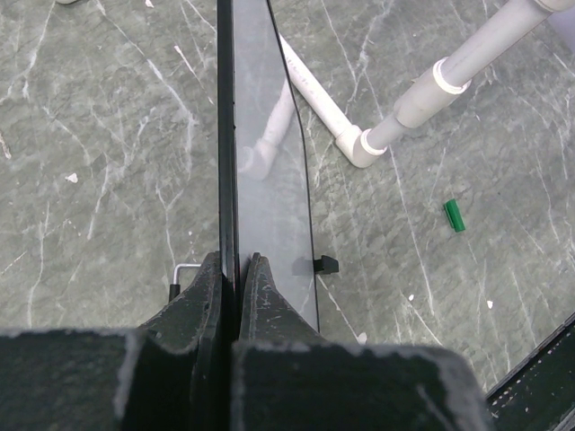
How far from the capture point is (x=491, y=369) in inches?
18.20

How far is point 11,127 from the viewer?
38.8 centimetres

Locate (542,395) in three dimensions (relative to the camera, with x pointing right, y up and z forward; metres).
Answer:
(0.294, -0.209, 0.468)

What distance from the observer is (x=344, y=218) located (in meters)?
0.467

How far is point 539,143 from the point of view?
23.35 inches

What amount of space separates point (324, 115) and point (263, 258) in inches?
14.76

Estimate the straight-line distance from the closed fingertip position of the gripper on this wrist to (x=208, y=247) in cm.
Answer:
27.2

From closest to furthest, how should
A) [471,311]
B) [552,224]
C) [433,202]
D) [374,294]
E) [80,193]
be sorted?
[80,193] → [374,294] → [471,311] → [433,202] → [552,224]

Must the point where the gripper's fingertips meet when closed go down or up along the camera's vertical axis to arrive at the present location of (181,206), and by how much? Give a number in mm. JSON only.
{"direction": "up", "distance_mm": 28}

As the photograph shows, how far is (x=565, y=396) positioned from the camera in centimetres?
47.6

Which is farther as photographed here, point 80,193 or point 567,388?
point 567,388

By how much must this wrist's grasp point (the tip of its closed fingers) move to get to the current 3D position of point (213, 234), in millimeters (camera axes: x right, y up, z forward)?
(-63, -3, 268)

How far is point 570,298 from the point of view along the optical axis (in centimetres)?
52.4

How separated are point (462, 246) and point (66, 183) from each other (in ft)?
1.541

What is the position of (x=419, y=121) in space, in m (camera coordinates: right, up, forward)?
(0.123, 0.088, 0.376)

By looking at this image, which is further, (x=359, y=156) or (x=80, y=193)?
(x=359, y=156)

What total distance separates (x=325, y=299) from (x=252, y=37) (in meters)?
0.313

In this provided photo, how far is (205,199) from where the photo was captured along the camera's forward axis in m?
0.426

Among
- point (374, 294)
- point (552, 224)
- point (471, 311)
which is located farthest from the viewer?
point (552, 224)

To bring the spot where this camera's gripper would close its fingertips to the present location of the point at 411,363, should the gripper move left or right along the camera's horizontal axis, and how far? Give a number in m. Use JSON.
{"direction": "right", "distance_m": 0.029}

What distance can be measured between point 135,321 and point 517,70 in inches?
25.91

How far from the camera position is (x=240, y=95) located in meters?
0.147

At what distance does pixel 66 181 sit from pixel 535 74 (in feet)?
2.270

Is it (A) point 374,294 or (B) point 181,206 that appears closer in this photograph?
(B) point 181,206

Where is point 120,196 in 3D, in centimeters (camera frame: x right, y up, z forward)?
(-17.8, 2.1, 40.0)

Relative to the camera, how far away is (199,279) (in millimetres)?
110

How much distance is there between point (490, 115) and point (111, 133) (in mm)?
519
